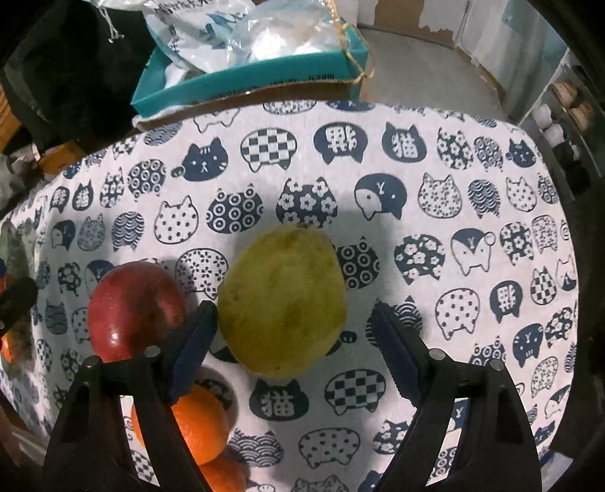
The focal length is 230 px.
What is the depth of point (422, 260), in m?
0.14
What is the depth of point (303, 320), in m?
0.09
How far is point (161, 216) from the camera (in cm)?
16.2
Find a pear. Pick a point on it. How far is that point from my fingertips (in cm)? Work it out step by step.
Where the fingertips would meet: at (294, 309), depth ≈ 12.9 cm
Pear: at (282, 303), depth ≈ 9.0 cm
Forward = object depth - fingertip depth = 9.0 - 12.9 = -3.9 cm
Right of the fingertips ≈ -0.5 cm
Down from the fingertips ≈ -1.4 cm
Straight-line distance = √(forward² + right² + down²) = √((-3.9)² + (-0.5)² + (-1.4)²) = 4.2 cm
